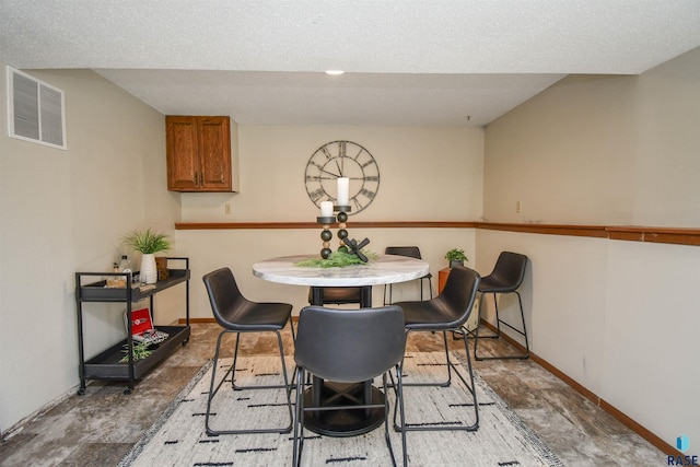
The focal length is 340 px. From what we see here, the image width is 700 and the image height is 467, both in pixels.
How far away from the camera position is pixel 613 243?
1901 mm

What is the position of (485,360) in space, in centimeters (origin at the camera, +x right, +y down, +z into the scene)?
(105, 98, 262)

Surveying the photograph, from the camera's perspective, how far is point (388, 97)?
9.46ft

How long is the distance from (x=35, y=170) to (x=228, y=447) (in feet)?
6.06

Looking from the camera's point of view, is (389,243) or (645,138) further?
(389,243)

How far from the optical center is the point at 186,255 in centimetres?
362

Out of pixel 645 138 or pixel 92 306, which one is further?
pixel 92 306

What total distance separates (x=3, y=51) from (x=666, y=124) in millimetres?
3400

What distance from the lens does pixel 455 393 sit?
6.93 ft

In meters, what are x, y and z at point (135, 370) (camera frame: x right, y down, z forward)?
(-1.36, 0.86, 2.13)

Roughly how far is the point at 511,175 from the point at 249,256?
2800mm

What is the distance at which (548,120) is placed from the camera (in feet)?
8.89

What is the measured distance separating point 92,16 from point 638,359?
299 cm

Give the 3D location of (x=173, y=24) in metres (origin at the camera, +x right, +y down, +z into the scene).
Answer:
(-0.75, -0.89, 1.44)

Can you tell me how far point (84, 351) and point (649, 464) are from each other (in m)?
3.17

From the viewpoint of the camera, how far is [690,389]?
1477 millimetres

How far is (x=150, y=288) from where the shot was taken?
2.32m

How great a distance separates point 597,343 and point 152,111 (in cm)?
390

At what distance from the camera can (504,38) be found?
5.13 ft

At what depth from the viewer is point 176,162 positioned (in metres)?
3.37

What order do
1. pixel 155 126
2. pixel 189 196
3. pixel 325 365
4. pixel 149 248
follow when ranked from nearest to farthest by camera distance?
1. pixel 325 365
2. pixel 149 248
3. pixel 155 126
4. pixel 189 196

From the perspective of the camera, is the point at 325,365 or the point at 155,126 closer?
the point at 325,365

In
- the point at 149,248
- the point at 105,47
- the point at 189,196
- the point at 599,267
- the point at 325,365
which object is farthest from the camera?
the point at 189,196
